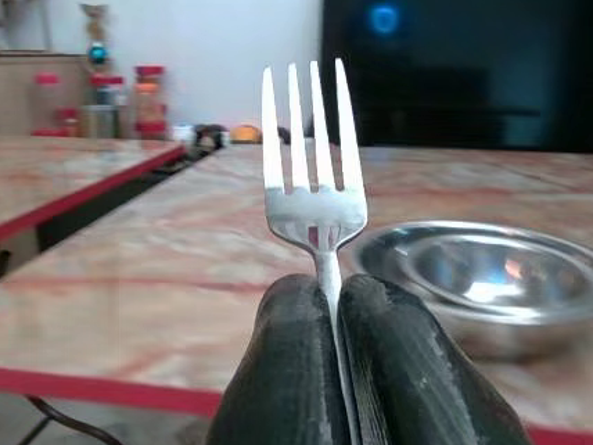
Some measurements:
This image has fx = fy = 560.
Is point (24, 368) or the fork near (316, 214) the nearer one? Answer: The fork near (316, 214).
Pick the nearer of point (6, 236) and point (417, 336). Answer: Point (417, 336).
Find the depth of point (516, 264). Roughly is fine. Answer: 40 cm.
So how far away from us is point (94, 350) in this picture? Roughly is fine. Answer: 34 cm.
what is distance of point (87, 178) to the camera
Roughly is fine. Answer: 84 cm.
